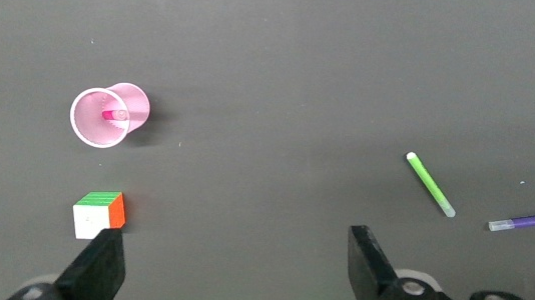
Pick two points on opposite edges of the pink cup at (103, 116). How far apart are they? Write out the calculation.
Actual size ≈ 12.3 cm
Edges: (71, 123), (149, 108)
Apparent size = sqrt((149 - 71)^2 + (123 - 108)^2) = 79 px
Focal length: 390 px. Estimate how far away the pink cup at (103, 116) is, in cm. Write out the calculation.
Distance from the camera = focal length * actual size / apparent size = 390 * 12.3 / 79 = 60.7 cm
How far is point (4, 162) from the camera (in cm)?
69.5
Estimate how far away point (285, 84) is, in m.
0.637
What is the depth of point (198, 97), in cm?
65.1
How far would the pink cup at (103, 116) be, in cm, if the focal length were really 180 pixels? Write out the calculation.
Distance from the camera = focal length * actual size / apparent size = 180 * 12.3 / 79 = 28.0 cm
